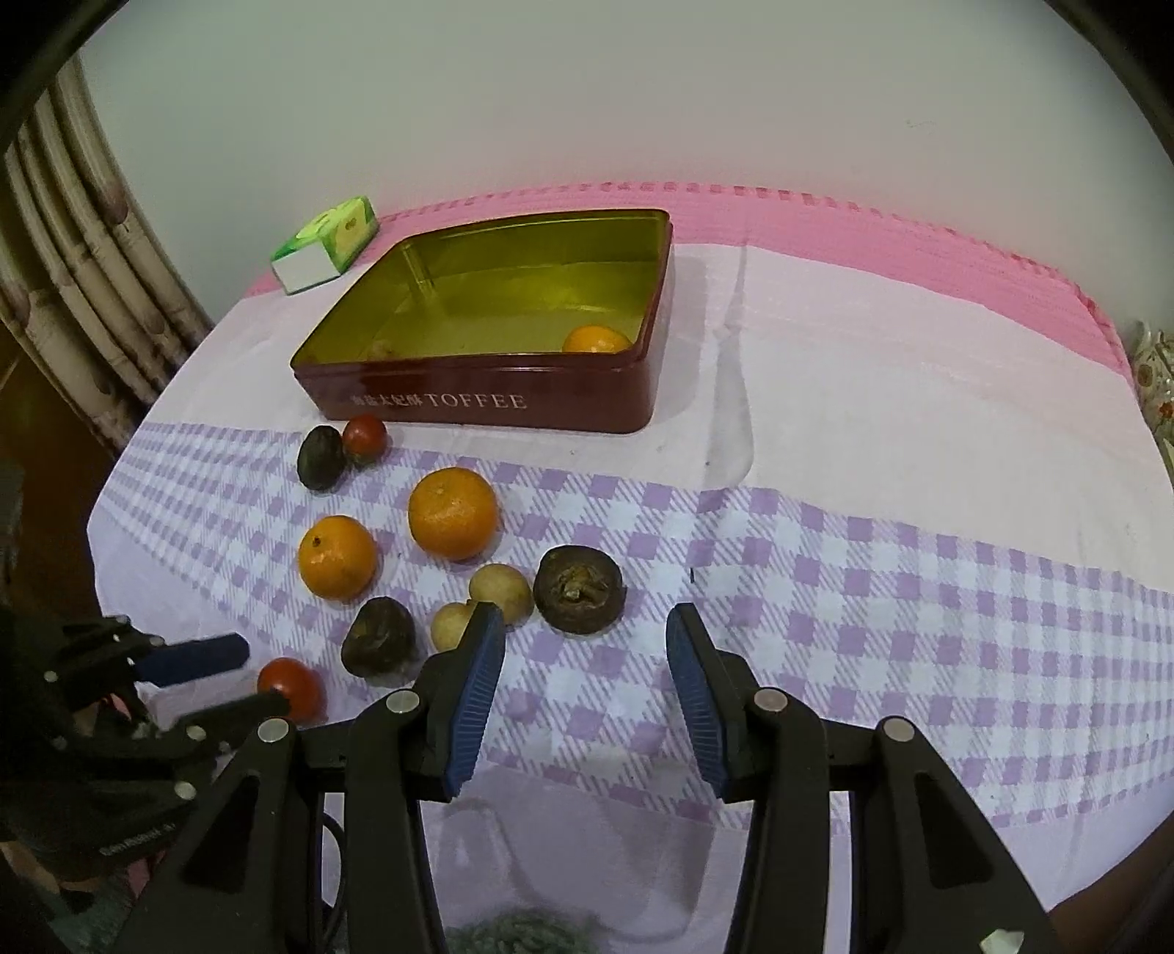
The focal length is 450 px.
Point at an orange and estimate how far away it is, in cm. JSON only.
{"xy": [450, 505], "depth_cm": 18.7}
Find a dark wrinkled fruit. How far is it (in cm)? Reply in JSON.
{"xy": [580, 591], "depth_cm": 16.6}
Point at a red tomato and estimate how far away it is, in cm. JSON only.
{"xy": [283, 674], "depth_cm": 16.0}
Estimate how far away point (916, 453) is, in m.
0.194
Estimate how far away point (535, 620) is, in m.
0.184
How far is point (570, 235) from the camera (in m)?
0.310
